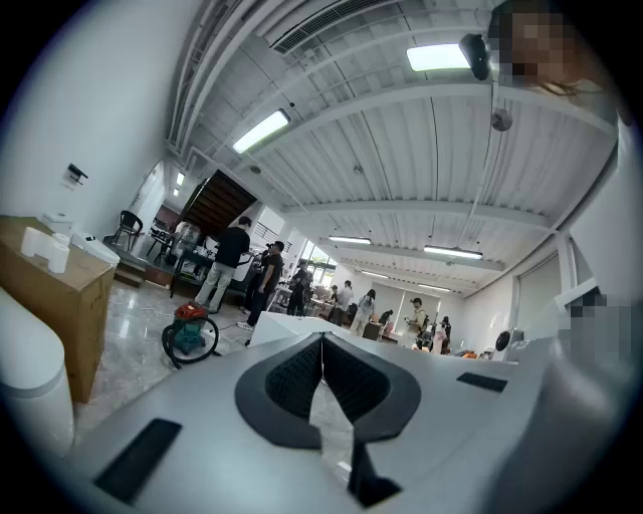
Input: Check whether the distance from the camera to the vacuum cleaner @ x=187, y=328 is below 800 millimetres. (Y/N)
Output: N
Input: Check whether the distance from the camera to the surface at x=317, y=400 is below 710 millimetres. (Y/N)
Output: N
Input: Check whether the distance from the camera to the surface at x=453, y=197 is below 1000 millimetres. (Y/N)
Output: N
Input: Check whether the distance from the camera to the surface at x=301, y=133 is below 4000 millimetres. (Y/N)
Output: Y
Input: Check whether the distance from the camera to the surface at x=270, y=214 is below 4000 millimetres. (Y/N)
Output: N
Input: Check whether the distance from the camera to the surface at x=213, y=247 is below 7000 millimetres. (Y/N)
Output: Y
